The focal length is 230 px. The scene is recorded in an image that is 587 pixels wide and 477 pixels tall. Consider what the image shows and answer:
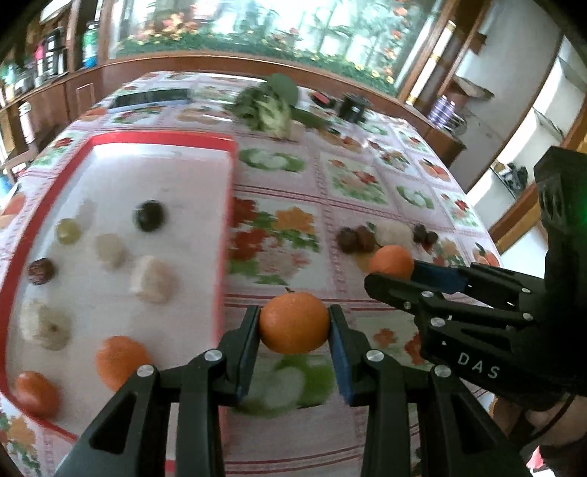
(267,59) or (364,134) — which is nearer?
(364,134)

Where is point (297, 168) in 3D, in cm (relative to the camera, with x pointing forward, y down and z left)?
(28.5, -8.9, -0.5)

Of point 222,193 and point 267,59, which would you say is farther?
point 267,59

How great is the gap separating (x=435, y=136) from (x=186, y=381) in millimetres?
1645

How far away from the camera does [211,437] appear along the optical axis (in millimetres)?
39

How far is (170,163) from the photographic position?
0.741ft

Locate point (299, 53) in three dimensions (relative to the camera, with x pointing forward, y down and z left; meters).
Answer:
(0.940, -0.985, -0.030)

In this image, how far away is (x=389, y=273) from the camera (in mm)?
141

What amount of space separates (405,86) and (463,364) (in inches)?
61.62

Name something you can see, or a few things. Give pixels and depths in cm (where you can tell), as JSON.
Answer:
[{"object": "orange tangerine", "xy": [295, 322], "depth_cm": 9.6}, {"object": "red-rimmed white tray", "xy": [221, 233]}, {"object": "green grape", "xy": [67, 231]}]

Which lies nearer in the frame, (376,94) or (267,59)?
(267,59)

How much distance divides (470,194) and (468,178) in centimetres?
22.1

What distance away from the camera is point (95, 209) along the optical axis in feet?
0.54

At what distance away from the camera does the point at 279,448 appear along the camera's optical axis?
0.335 feet

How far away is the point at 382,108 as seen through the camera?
1170 millimetres

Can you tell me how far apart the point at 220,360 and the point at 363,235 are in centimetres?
18.3

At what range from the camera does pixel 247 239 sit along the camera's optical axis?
19.8 cm

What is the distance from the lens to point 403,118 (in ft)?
3.90
